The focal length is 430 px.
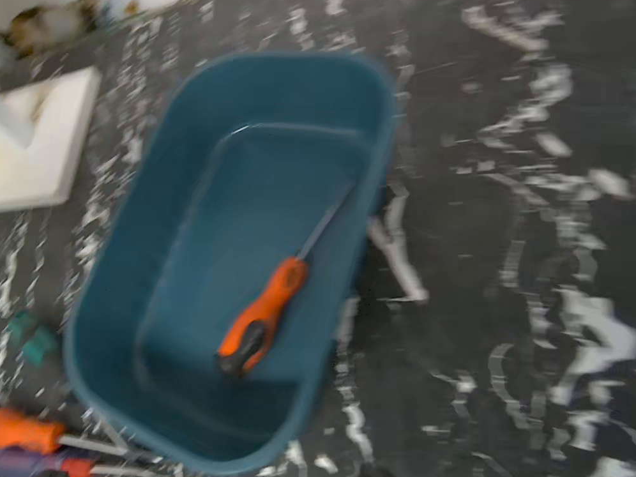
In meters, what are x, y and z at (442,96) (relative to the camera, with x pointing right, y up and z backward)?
(0.082, 0.094, -0.336)

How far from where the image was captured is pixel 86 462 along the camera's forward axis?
0.269 metres

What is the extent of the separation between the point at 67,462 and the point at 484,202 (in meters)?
0.322

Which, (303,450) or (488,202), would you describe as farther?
(488,202)

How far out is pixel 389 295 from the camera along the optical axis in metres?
0.287

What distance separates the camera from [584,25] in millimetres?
333

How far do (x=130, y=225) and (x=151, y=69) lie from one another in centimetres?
21.6

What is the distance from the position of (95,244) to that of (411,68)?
0.295 meters

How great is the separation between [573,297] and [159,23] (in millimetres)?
441

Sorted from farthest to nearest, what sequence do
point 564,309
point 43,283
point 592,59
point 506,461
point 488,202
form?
point 43,283 > point 592,59 > point 488,202 > point 564,309 > point 506,461

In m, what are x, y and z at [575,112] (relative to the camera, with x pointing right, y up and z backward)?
(0.151, 0.072, -0.311)

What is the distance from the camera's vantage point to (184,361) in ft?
0.960

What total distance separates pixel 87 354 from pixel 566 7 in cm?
38.9

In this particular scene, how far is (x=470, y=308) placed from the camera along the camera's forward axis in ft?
0.903

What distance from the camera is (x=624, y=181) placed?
11.33 inches

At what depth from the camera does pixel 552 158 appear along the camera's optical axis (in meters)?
0.301

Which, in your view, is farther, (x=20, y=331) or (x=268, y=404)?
(x=20, y=331)

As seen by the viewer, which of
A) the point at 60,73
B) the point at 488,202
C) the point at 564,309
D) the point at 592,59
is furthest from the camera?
the point at 60,73

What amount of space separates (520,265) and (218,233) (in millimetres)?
196

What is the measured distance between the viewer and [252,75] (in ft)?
1.079

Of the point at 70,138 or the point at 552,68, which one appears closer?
the point at 552,68

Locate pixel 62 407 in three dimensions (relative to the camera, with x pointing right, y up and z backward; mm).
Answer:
(-201, -125, -301)

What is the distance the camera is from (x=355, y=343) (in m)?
0.279
